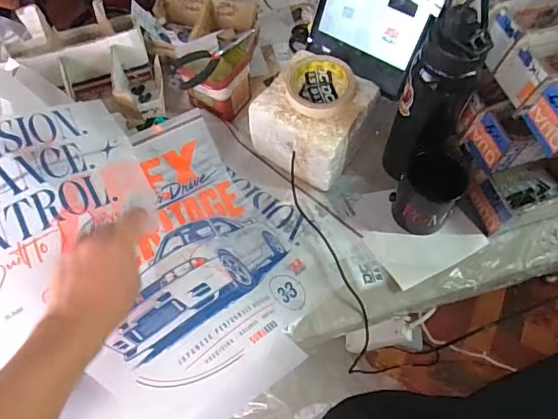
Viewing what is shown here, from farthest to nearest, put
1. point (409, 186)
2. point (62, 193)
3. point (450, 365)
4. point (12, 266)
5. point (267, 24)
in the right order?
point (450, 365)
point (267, 24)
point (409, 186)
point (62, 193)
point (12, 266)

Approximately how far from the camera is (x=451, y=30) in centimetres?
49.0

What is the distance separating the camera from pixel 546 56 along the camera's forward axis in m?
0.549

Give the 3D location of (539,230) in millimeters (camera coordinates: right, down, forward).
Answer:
(375, 30, 668)

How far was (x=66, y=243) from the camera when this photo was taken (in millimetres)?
514

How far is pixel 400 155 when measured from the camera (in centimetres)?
62.9

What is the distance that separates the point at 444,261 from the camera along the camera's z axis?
0.646m

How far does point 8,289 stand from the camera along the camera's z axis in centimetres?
48.2

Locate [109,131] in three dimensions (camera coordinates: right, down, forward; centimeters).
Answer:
(-23.2, -10.7, 63.5)

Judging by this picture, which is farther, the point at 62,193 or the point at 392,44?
the point at 392,44

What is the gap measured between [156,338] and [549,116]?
498mm

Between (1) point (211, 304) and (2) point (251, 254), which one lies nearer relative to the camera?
(1) point (211, 304)

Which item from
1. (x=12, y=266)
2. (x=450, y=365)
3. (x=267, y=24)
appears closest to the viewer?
(x=12, y=266)

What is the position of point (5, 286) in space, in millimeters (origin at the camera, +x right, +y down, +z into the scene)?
(-284, 80, 483)

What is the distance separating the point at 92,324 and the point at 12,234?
182mm

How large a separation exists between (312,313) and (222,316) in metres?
0.148

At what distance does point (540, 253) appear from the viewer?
2.148ft

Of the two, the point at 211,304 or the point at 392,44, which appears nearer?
the point at 211,304

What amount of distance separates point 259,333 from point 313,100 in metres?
0.322

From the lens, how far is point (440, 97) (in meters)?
0.559

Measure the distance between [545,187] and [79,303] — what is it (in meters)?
0.629

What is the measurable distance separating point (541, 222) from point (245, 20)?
0.578 meters

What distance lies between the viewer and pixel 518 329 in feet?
4.216
